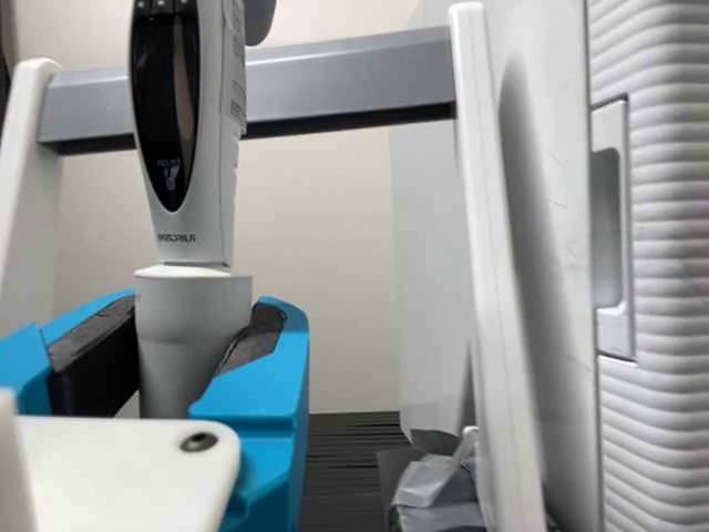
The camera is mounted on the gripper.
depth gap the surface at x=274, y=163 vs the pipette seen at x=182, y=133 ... 85.0 centimetres
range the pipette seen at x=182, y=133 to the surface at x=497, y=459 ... 18.2 centimetres
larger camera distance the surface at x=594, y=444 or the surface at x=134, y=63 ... the surface at x=594, y=444
